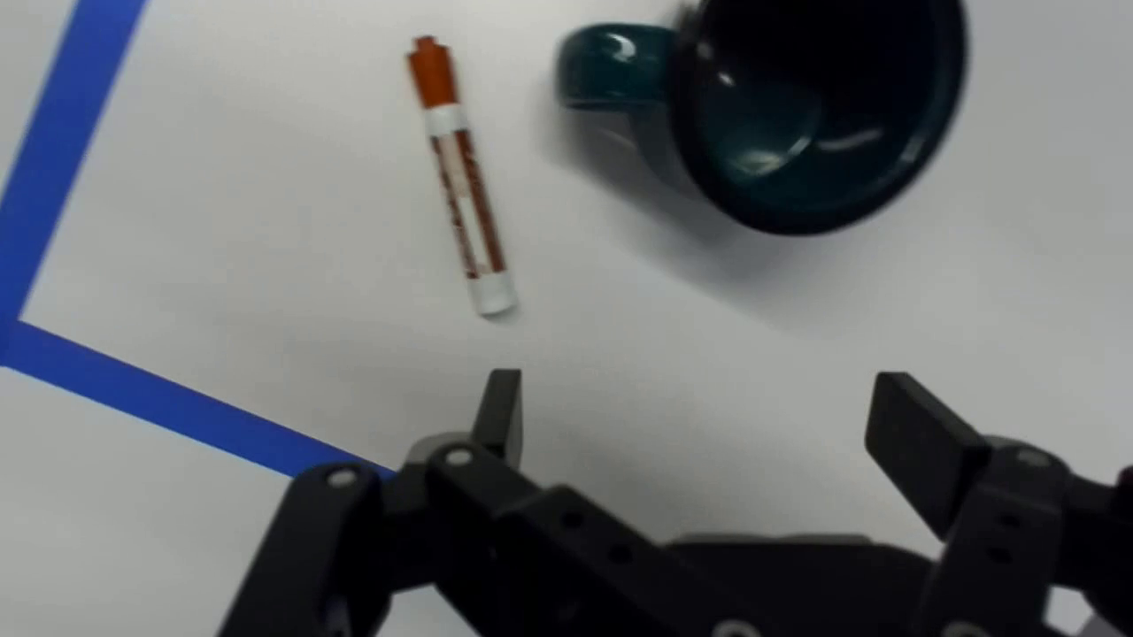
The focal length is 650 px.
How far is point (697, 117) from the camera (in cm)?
20.6
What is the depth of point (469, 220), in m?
0.285
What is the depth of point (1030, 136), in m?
0.309
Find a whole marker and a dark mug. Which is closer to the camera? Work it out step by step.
Whole marker: pixel (466, 190), depth: about 28.1 cm
Dark mug: pixel (797, 199), depth: about 22.7 cm
Depths: 22.7 < 28.1
Closer: dark mug
